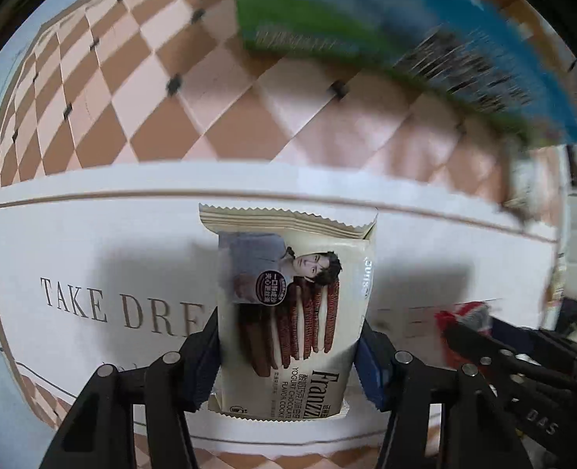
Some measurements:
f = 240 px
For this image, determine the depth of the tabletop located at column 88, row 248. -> about 0.139 m
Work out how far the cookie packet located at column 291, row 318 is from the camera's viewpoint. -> about 0.085 m
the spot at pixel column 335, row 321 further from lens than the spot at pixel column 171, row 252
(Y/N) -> N
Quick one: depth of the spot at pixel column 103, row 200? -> about 0.139 m
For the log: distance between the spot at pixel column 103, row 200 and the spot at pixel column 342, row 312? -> about 0.176 m
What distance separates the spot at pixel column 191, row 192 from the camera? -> about 0.148 m
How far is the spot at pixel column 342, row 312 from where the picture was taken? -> about 0.086 m
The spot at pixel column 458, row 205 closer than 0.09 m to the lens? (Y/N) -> N
